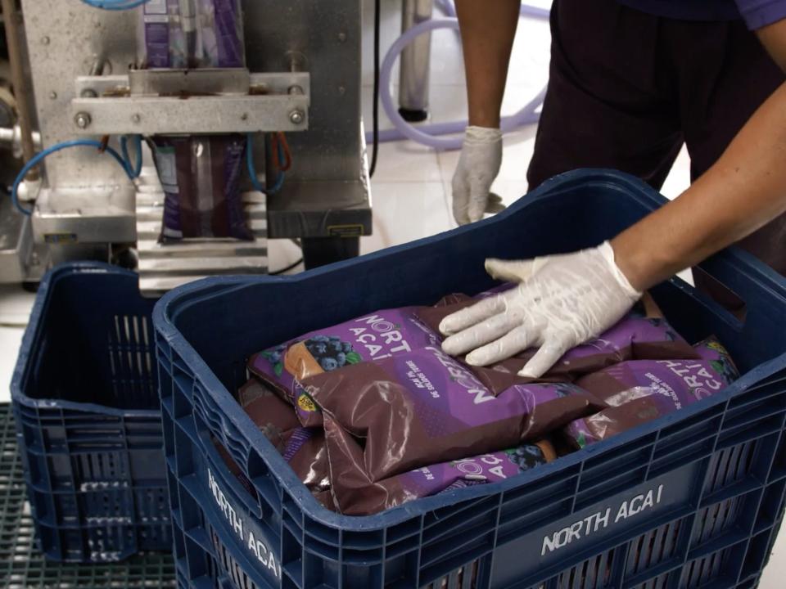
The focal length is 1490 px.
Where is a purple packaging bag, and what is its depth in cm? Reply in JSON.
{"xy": [437, 411], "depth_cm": 147.4}
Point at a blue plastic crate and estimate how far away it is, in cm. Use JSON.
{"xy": [92, 417], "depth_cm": 176.5}
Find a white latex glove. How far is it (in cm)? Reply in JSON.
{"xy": [543, 308], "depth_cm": 160.0}
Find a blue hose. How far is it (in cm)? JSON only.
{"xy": [78, 143], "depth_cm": 195.7}
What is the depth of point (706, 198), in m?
1.558
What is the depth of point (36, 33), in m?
1.895
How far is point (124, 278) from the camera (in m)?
1.974
